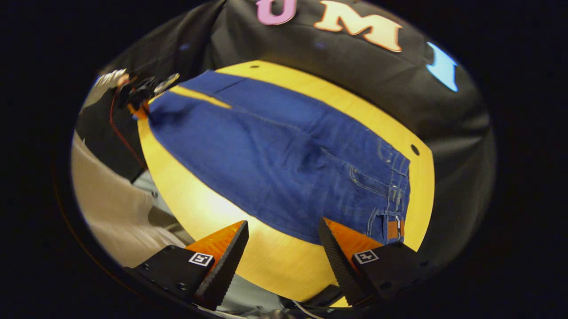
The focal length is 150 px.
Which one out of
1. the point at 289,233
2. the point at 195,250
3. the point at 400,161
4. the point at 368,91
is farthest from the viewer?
the point at 368,91

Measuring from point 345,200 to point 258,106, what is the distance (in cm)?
31.3

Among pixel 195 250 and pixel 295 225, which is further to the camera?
pixel 295 225

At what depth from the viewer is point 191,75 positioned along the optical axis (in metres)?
0.688

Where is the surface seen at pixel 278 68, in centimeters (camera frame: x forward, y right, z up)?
(49.8, -2.6, 47.8)

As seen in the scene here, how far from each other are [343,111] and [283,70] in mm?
359

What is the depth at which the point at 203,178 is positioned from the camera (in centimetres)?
22.7

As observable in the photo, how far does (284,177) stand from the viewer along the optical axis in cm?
24.1

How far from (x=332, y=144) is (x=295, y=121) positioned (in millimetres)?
103

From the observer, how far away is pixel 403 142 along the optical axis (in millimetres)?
328

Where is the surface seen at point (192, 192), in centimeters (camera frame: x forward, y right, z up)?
(21.4, -16.8, -6.0)

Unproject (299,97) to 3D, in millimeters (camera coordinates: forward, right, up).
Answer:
(370, 44, 215)

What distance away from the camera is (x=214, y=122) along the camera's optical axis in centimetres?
29.3

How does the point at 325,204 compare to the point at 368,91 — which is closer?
the point at 325,204

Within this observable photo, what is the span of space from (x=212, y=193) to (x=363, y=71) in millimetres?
602

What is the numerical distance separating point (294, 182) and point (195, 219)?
18.9 cm

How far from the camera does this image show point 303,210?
216 mm

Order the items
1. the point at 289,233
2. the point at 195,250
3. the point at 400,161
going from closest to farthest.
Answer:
the point at 195,250 → the point at 289,233 → the point at 400,161

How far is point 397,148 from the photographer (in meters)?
0.309

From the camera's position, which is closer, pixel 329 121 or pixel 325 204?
pixel 325 204

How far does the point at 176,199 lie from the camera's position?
20.2 cm

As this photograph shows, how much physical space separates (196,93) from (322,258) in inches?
23.93

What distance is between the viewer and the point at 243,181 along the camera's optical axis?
230mm
